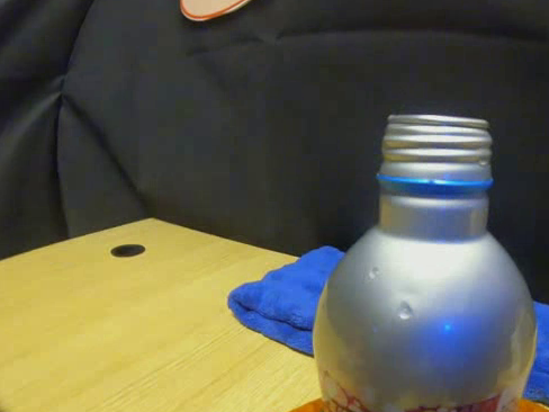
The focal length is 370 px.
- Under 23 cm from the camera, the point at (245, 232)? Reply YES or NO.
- NO.
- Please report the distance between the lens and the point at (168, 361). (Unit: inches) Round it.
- Roughly 10 in.
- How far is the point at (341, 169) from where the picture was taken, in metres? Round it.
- Roughly 0.40 m.
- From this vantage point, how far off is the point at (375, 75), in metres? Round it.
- Roughly 0.34 m.
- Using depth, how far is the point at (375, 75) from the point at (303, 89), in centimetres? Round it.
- Roughly 9 cm.
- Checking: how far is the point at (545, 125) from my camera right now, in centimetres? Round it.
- Roughly 25 cm.
